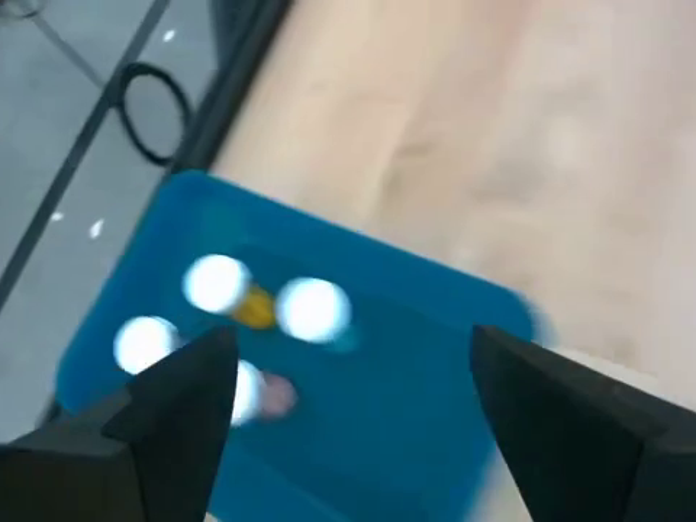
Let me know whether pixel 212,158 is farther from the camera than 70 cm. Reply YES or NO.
NO
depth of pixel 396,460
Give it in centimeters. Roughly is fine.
Approx. 23 cm
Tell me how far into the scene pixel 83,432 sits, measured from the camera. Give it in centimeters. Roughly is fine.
Approx. 6 cm
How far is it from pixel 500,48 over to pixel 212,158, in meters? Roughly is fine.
Approx. 0.19 m
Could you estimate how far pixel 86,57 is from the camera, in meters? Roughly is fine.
Approx. 1.59 m
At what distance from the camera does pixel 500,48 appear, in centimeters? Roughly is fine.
Approx. 29 cm
